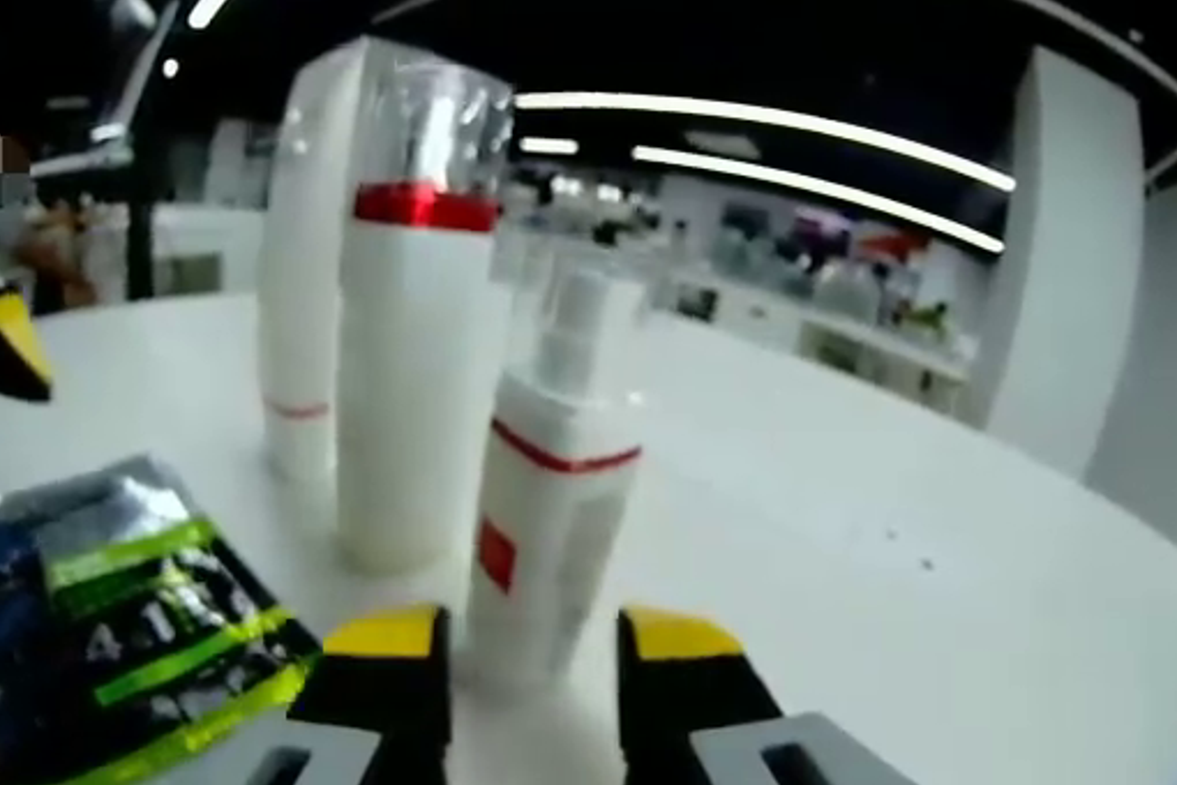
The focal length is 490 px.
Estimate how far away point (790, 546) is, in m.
0.22
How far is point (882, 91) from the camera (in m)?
2.50
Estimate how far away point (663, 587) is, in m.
0.18
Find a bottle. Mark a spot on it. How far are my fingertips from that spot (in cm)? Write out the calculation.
Where the fingertips would meet: pixel (579, 599), depth ≈ 12.8 cm
Bottle: pixel (561, 453), depth ≈ 9.9 cm
Forward = object depth - fingertip depth = 9.9 - 12.8 = -2.9 cm
Right of the fingertips ≈ -0.7 cm
Down from the fingertips ≈ -4.4 cm
Straight-line distance = √(forward² + right² + down²) = √((-2.9)² + (-0.7)² + (-4.4)²) = 5.3 cm
